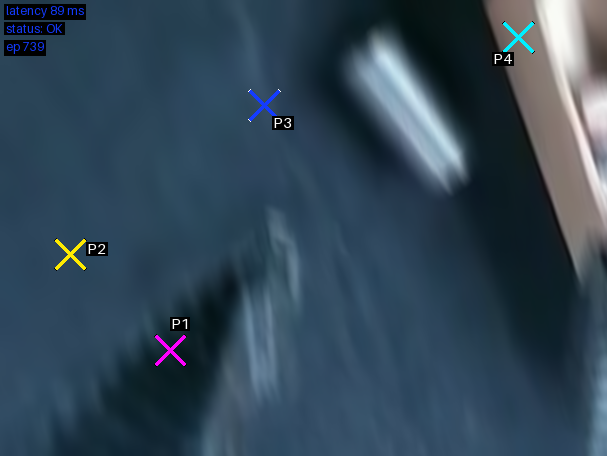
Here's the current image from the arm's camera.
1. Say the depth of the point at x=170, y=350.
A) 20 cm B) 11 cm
B
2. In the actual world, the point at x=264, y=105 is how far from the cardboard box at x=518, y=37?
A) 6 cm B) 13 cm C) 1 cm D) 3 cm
A
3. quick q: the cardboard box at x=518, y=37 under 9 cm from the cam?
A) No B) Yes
A
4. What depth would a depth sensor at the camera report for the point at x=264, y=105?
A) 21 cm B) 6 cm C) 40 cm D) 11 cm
A
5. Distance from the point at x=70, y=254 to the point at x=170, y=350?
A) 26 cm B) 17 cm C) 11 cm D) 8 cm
C
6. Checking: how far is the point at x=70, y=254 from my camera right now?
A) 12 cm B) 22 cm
B
